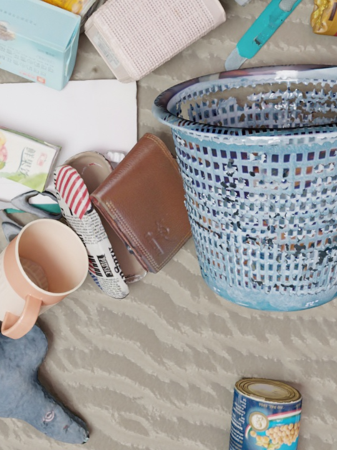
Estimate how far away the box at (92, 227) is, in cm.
62.1
